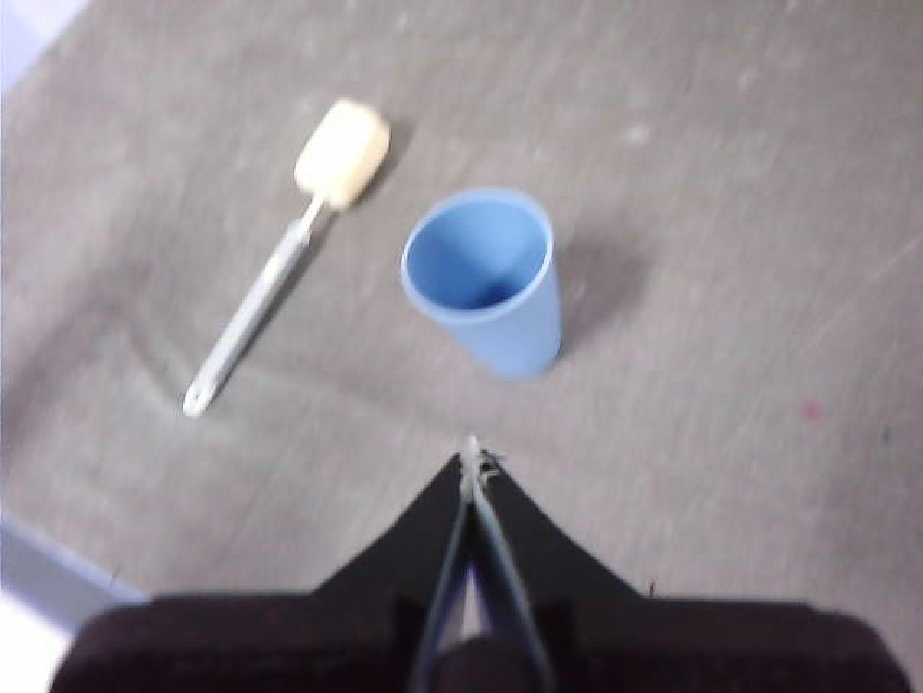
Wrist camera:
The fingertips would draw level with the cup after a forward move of twenty-eight centimetres.
